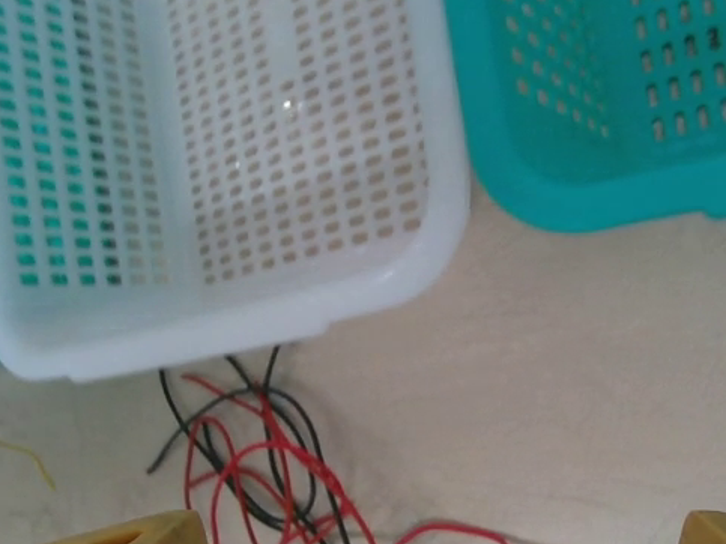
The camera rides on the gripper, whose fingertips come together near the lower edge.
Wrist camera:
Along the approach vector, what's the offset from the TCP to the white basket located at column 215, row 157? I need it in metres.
0.295 metres.
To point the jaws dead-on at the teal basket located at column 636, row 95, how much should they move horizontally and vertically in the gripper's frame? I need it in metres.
Right: 0.084 metres, then up: 0.047 metres.
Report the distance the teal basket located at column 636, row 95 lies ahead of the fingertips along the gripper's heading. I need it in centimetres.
20.6 centimetres.
